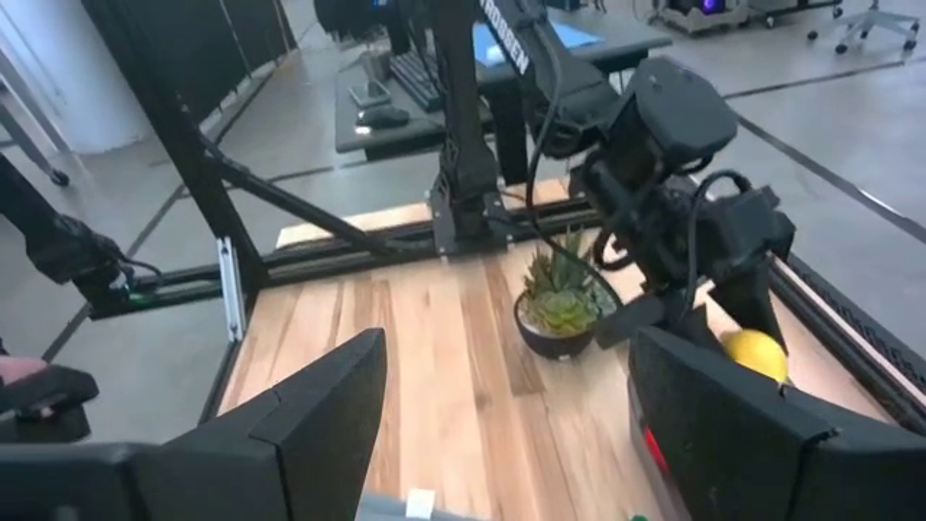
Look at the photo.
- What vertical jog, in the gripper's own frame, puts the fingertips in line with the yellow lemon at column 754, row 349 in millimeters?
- down: 126 millimeters
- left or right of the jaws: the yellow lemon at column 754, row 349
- right
